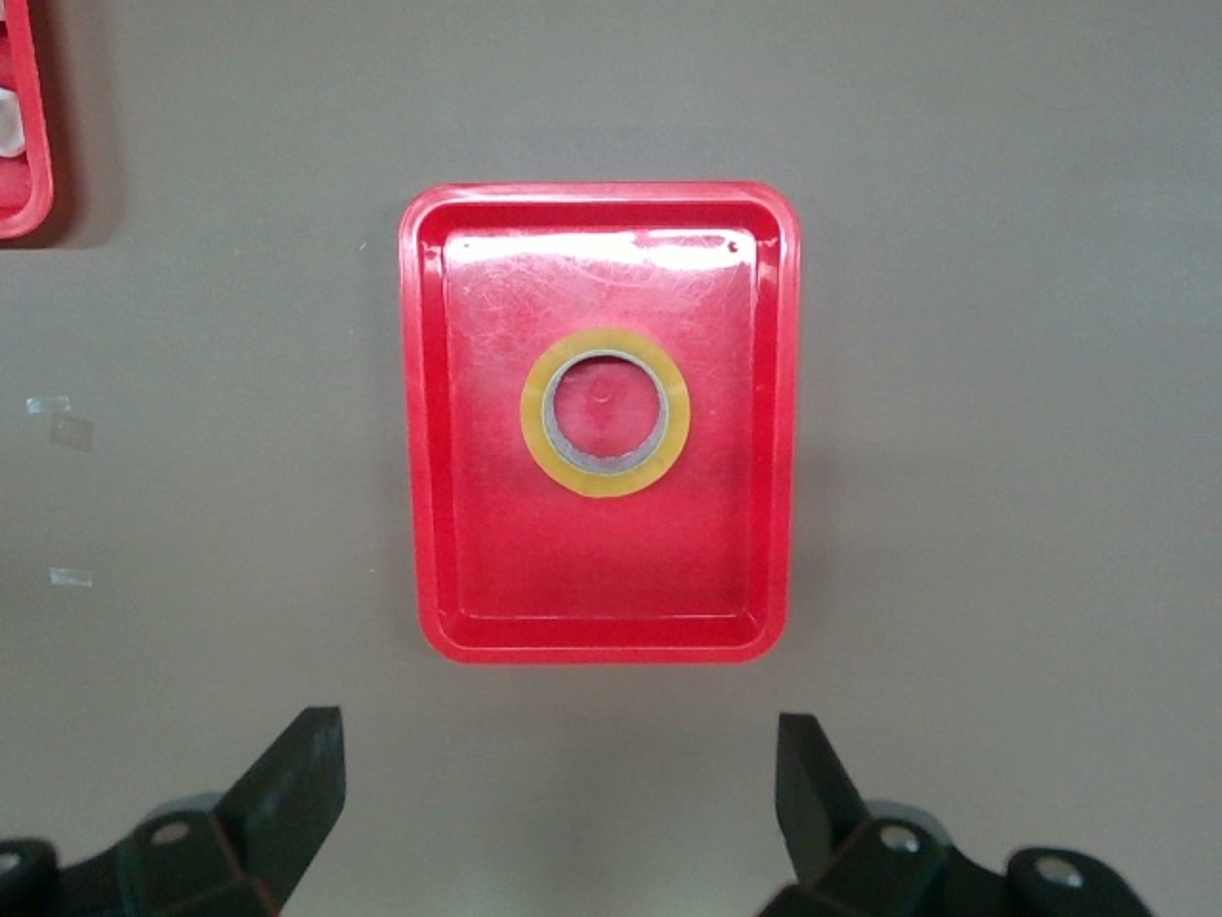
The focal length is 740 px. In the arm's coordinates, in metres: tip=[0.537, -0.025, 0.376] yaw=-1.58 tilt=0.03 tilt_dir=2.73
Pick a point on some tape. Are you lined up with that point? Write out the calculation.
Tape: at (592, 476)
Where the gripper would land: (601, 478)
Gap right in the image ≈ -0.006 m
Gap up in the image ≈ 0.002 m
Image right, in the arm's axes = (cos(yaw), sin(yaw)) = (cos(-1.58), sin(-1.58)) = (-0.009, -1.000)
Image up, in the arm's axes = (-sin(yaw), cos(yaw)) = (1.000, -0.009)
Move = gap right × image right + gap up × image up = -0.006 × (-0.009, -1.000) + 0.002 × (1.000, -0.009) = (0.002, 0.006) m
Goal = tip + move = (0.537, -0.025) + (0.002, 0.006) = (0.539, -0.019) m
Length of the move = √(0.002² + 0.006²) = 0.006 m
Lined up (within 0.02 m)? 0.006 < 0.02, so yes
